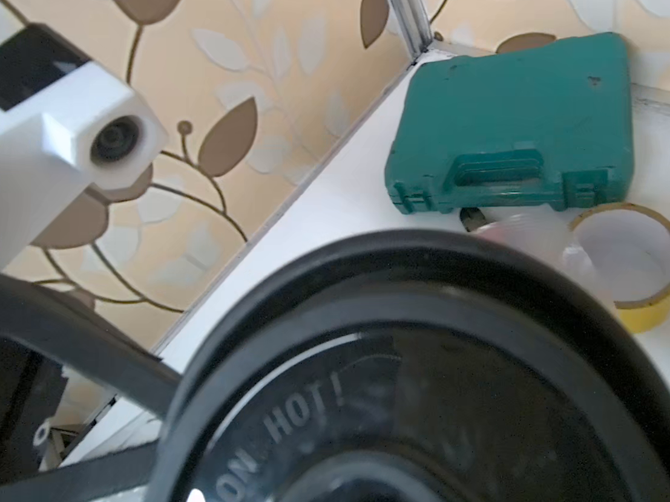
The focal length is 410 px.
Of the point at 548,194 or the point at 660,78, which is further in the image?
the point at 660,78

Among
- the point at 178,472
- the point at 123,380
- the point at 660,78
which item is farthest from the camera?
the point at 660,78

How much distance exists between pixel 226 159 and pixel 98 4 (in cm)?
19.8

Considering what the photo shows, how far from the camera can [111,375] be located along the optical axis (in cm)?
13.3

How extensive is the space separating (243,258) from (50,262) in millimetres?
199

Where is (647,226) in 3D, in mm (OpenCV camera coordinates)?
(255, -18, 292)

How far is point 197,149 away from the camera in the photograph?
1.799 feet

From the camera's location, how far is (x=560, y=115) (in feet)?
1.188

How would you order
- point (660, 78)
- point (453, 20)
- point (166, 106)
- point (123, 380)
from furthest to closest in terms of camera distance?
1. point (453, 20)
2. point (166, 106)
3. point (660, 78)
4. point (123, 380)

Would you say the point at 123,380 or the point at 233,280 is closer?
the point at 123,380

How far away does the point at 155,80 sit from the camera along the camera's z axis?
488 millimetres

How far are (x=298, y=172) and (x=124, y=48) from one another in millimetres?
262

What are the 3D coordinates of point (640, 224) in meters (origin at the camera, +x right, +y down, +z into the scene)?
(0.251, -0.020, 0.296)

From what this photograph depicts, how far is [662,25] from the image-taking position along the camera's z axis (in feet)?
1.153

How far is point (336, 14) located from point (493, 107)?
0.943ft

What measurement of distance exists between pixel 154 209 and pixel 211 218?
73mm

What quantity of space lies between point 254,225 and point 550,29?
1.570 ft

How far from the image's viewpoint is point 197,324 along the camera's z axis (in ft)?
1.781

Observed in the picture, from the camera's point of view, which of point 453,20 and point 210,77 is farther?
point 453,20

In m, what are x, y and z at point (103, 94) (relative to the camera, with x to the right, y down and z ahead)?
(-0.082, -0.053, 0.164)

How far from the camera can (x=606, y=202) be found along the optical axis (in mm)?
336

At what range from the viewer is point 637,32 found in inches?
14.80

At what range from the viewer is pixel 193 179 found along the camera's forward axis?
1.849 ft
